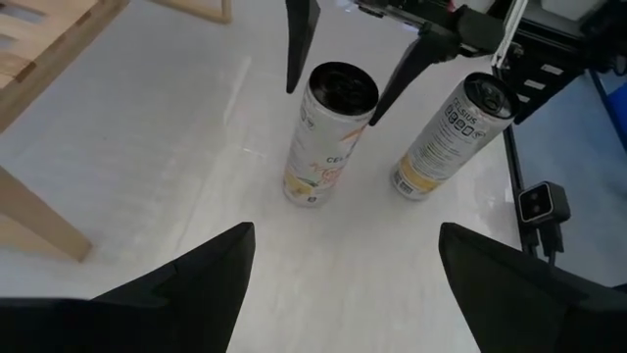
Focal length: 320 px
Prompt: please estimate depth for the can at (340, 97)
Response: 23.4 centimeters

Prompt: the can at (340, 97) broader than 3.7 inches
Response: no

